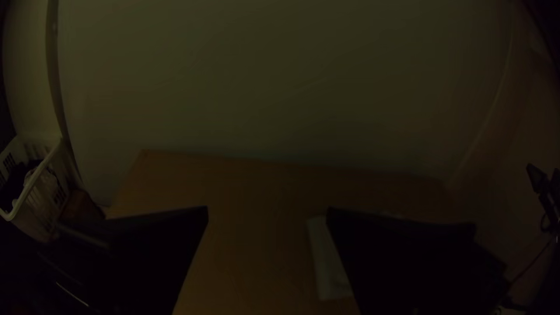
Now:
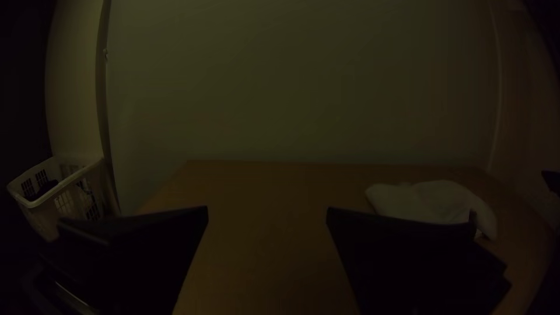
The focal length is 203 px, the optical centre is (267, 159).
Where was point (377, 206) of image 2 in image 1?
[312, 242]
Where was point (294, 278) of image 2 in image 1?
[229, 309]
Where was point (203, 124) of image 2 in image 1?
[155, 119]
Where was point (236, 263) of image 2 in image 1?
[187, 294]
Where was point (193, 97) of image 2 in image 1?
[143, 91]
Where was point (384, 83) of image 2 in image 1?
[361, 96]
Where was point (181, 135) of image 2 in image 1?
[134, 128]
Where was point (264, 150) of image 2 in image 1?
[216, 148]
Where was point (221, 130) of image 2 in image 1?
[173, 126]
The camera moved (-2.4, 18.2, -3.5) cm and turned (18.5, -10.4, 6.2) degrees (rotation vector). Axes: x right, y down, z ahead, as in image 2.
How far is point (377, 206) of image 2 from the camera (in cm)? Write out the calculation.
Same point in image 1: (312, 242)
Lens distortion: too large to triangulate
Depth by eye ≈ 32.6 cm
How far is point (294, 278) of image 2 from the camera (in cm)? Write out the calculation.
Same point in image 1: (229, 309)
Lens distortion: too large to triangulate
Depth by eye ≈ 20.7 cm
